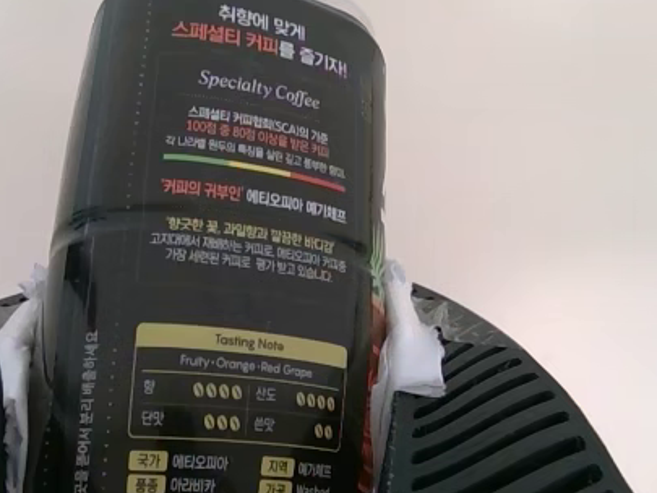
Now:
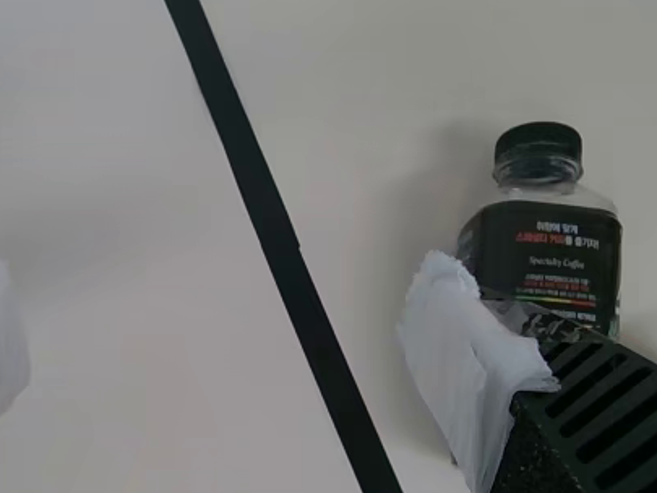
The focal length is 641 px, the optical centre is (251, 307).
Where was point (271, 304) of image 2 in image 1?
out of view
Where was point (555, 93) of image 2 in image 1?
out of view
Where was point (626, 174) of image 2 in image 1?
out of view
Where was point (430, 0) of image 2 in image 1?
out of view
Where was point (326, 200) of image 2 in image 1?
out of view
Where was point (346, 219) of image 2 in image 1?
out of view
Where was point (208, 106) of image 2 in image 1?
out of view
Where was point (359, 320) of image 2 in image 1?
out of view
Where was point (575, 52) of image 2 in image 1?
out of view
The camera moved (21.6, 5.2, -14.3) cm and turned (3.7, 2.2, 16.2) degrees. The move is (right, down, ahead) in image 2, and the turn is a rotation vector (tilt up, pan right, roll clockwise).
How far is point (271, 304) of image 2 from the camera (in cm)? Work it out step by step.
Same point in image 1: out of view, so can't triangulate
Depth by eye ≈ 34.5 cm
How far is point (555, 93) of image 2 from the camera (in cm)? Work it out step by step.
Same point in image 1: out of view, so can't triangulate
Depth by eye ≈ 36.2 cm
